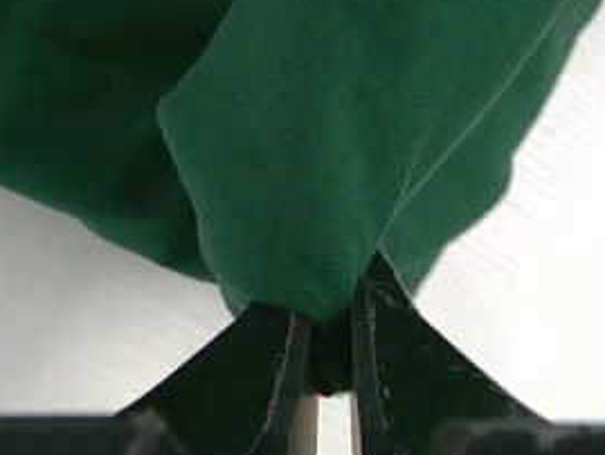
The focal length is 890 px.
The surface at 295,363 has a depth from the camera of 0.096m.
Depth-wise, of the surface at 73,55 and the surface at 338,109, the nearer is the surface at 338,109.
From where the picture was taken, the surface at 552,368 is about 0.344m away.
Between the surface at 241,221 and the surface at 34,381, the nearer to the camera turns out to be the surface at 241,221.
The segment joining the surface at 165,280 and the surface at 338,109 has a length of 0.174m.
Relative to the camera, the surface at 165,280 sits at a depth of 0.290m.
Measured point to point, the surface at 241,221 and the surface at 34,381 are 0.186m apart.
